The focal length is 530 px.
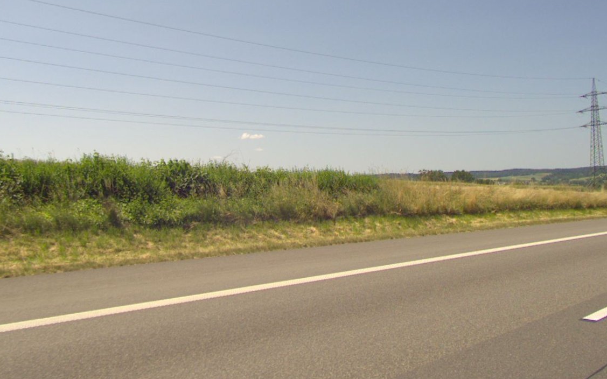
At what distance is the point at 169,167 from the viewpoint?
18274 mm

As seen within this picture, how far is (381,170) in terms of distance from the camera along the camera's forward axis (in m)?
27.2

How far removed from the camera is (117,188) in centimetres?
1559

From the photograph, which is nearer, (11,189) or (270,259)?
(270,259)

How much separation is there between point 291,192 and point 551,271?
11034 mm

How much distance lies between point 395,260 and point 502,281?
289cm

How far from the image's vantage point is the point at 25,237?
12.0 meters

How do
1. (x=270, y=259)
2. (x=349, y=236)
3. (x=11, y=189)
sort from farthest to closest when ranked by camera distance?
(x=349, y=236), (x=11, y=189), (x=270, y=259)

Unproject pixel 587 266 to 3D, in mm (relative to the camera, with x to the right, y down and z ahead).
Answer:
(5602, 1466, 11424)

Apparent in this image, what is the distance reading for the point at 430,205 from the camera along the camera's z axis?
83.6ft

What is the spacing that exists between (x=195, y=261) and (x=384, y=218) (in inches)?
501

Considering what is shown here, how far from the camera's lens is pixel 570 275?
10.1 m

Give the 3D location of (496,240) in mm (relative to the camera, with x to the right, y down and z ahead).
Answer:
(5645, 1465, 16635)

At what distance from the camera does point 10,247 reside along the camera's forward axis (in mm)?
11306

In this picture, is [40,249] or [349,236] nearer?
[40,249]

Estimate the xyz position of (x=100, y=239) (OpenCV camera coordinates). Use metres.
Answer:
(-5.09, 1.21, 12.91)

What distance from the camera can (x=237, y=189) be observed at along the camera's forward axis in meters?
17.3

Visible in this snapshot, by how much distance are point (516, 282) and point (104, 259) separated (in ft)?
25.7

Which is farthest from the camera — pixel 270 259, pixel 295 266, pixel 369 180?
pixel 369 180

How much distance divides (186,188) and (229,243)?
3388mm

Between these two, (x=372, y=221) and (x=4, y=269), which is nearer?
(x=4, y=269)

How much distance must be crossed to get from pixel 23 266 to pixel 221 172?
10502 mm

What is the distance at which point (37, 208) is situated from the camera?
1324 cm
